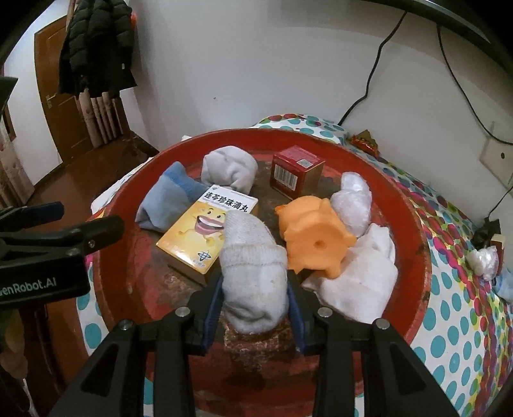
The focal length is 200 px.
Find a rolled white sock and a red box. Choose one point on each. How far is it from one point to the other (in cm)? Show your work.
Rolled white sock: pixel (229, 167), depth ≈ 20.3 cm
Red box: pixel (295, 175), depth ≈ 19.9 cm
Offset in the image plane ≈ 7.0 cm
Depth offset = 20.3 - 19.9 = 0.4 cm
Total distance = √(offset in the image plane² + depth offset²) = √(7.0² + 0.4²) = 7.0 cm
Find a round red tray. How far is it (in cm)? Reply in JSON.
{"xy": [414, 225], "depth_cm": 15.5}
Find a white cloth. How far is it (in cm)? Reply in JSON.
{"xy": [359, 279], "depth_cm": 11.5}
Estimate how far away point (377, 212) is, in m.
0.21
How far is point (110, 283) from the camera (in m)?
0.12
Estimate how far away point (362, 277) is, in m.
0.11
